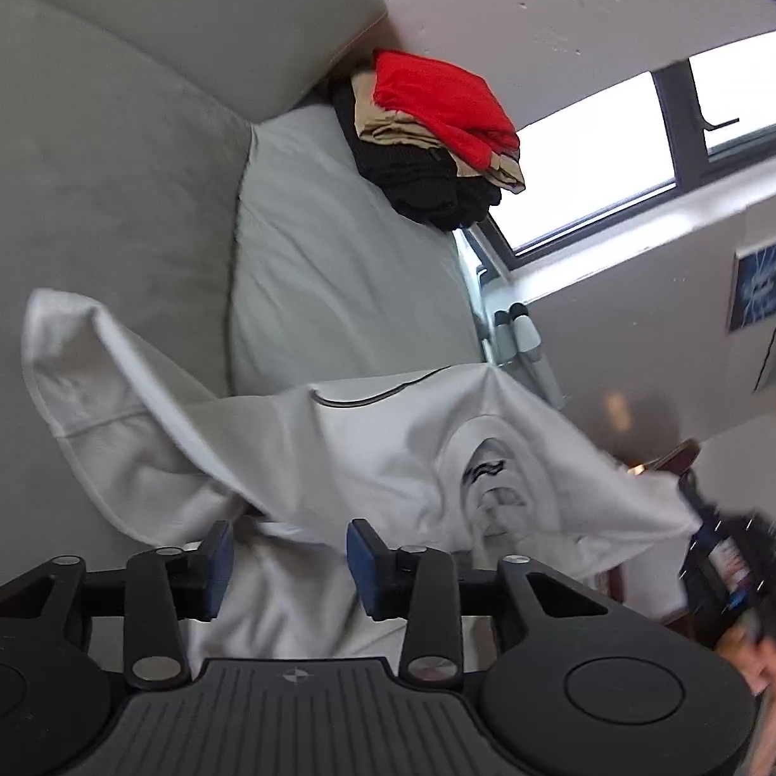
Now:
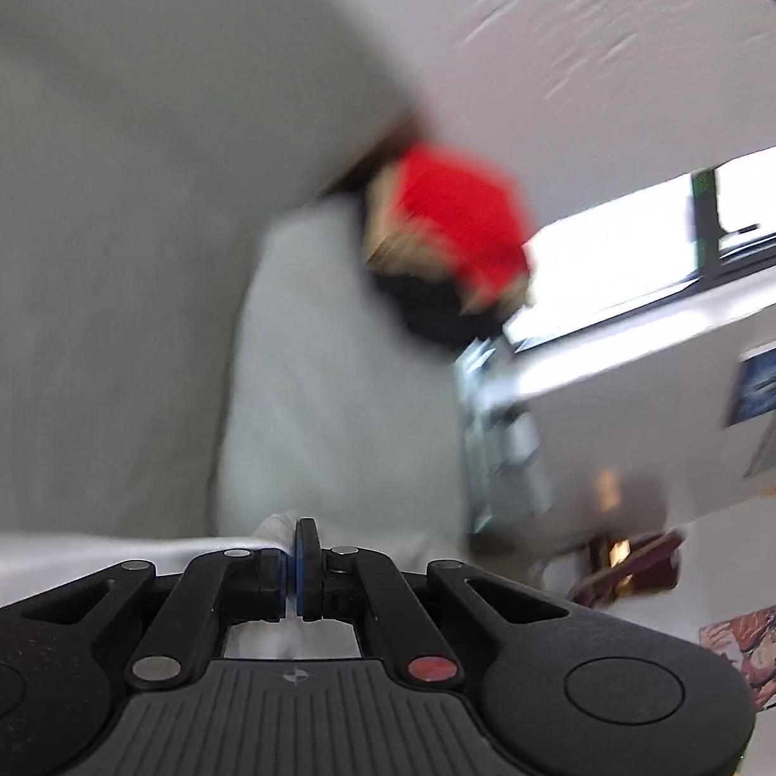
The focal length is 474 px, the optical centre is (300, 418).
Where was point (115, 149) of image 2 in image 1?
[105, 52]
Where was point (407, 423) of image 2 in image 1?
[417, 281]
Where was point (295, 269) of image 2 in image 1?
[288, 153]
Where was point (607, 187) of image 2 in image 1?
[581, 81]
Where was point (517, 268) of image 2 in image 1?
[504, 144]
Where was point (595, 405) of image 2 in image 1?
[598, 311]
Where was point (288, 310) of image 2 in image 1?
[286, 184]
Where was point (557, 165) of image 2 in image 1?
[529, 62]
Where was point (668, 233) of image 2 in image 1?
[648, 132]
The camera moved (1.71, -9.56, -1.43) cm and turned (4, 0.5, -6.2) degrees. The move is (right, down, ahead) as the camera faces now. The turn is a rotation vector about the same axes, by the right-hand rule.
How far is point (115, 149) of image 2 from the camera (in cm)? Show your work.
In image 1: (105, 52)
Lens distortion: too large to triangulate
Depth ~ 35.0 cm
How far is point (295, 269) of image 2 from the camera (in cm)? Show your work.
In image 1: (288, 153)
Lens distortion: too large to triangulate
Depth ~ 48.7 cm
